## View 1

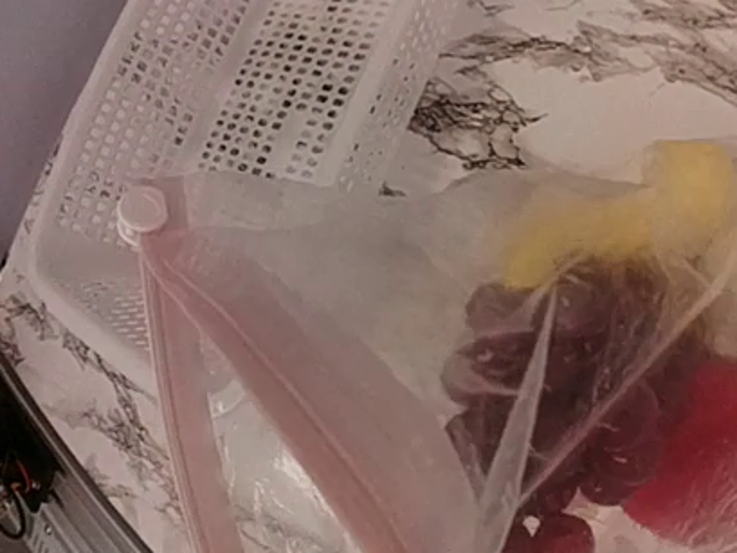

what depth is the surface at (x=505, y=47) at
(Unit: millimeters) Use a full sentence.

From where the picture was taken, the surface at (x=505, y=47) is about 389 mm away.

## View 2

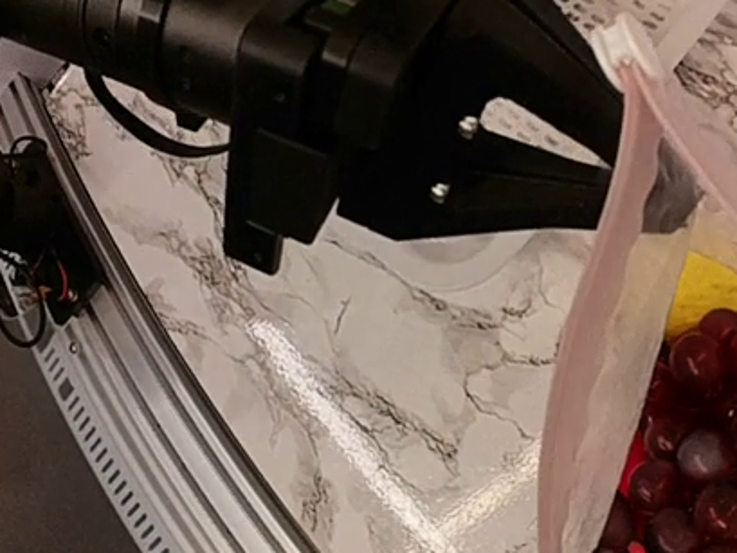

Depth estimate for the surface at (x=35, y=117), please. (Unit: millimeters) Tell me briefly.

The surface at (x=35, y=117) is at a depth of 594 mm.

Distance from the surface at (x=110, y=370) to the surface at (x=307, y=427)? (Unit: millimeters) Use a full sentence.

The segment joining the surface at (x=307, y=427) and the surface at (x=110, y=370) has a length of 191 mm.

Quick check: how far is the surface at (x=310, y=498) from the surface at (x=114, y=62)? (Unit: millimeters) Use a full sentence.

The real-world distance between the surface at (x=310, y=498) and the surface at (x=114, y=62) is approximately 338 mm.

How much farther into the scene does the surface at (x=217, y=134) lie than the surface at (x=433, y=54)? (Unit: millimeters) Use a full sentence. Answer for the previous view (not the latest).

Relative to the surface at (x=433, y=54), the surface at (x=217, y=134) is further back by 104 mm.

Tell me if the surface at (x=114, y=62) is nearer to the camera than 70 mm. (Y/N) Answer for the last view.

N

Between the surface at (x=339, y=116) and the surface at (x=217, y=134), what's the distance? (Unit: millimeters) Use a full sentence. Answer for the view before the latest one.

Going straight from the surface at (x=339, y=116) to the surface at (x=217, y=134) covers 125 mm.

